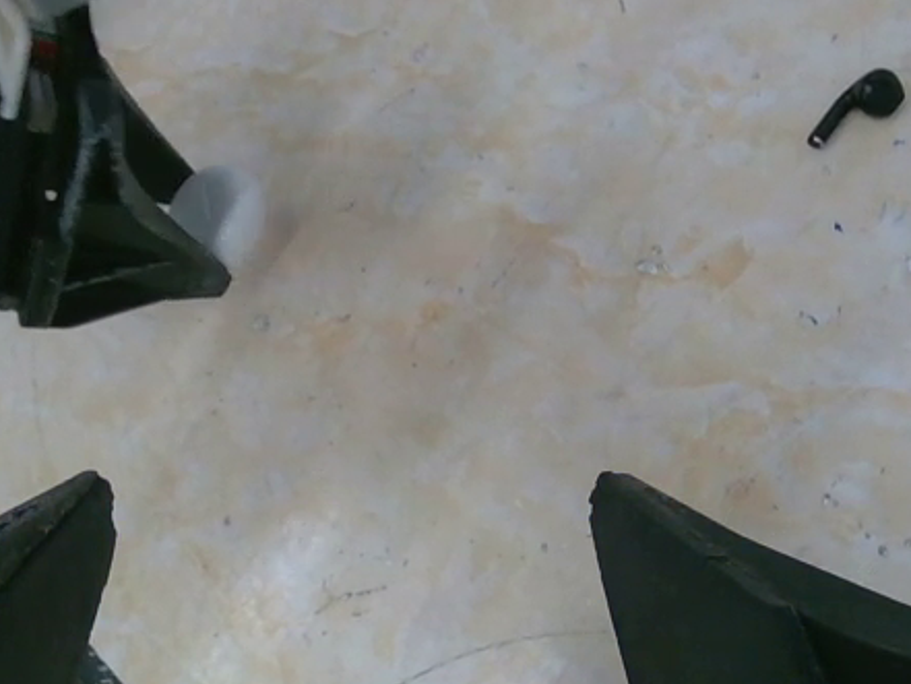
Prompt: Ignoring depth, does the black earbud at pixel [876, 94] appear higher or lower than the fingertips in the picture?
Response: higher

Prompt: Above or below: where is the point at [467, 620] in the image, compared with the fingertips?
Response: below

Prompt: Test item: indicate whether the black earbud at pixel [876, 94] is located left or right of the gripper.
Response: right

